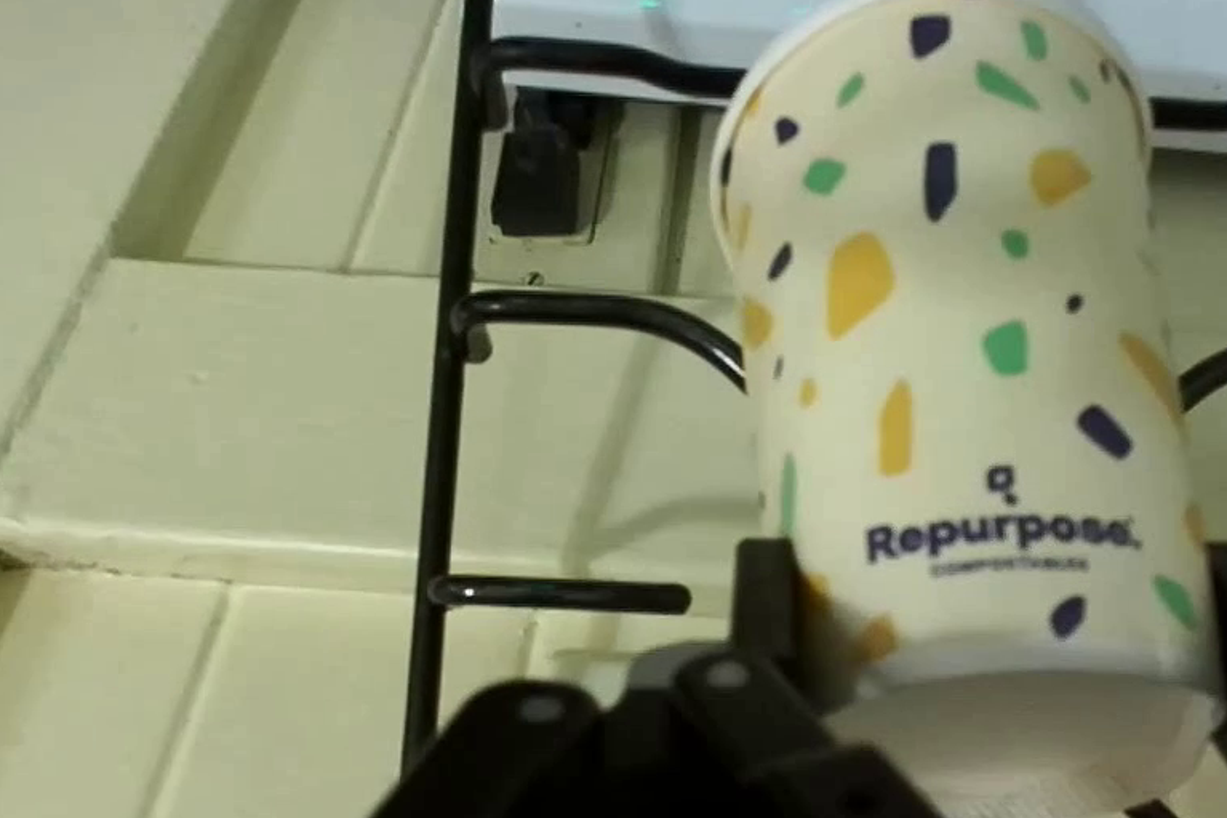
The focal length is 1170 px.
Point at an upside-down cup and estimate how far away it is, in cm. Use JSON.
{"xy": [965, 322], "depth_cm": 15.5}
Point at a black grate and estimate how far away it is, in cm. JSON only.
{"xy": [440, 434], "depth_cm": 25.8}
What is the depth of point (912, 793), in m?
0.096
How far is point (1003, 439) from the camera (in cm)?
14.7
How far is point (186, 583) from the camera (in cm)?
31.9
